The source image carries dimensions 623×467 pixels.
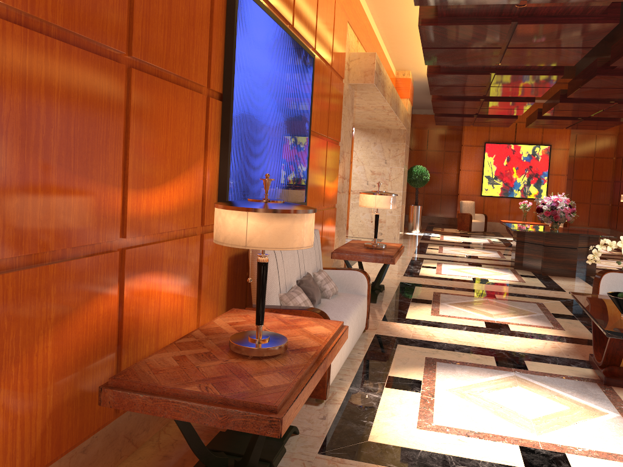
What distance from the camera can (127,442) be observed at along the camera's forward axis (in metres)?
2.61

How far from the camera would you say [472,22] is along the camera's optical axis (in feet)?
20.5

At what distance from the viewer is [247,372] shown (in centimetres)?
218

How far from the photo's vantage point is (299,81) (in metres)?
4.73

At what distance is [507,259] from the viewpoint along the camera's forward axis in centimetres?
1075

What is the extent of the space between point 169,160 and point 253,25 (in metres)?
1.34

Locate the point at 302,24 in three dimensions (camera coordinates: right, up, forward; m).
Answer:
(-0.09, 1.70, 4.86)

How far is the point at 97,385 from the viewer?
227cm

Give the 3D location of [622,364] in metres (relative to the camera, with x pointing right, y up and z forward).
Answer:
(2.33, -1.14, 4.04)

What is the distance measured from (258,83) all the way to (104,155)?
1732 millimetres

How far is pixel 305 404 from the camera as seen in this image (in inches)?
132

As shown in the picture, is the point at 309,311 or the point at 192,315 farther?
the point at 309,311

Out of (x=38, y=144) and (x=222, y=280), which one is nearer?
(x=38, y=144)

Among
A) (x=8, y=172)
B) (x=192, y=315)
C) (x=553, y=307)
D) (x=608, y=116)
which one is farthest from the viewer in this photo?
(x=608, y=116)

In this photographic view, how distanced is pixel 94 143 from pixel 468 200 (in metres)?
16.5

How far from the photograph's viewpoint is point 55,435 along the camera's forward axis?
203 cm

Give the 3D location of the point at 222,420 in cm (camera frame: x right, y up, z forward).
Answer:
(-31, -74, 190)

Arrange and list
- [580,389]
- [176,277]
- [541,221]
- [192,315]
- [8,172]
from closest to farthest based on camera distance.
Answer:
1. [8,172]
2. [176,277]
3. [192,315]
4. [580,389]
5. [541,221]

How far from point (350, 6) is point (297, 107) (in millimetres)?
3061

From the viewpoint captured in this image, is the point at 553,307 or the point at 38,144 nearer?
the point at 38,144

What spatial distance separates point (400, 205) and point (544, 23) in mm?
7643

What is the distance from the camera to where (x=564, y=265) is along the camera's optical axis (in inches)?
353

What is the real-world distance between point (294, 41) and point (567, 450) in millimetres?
3486
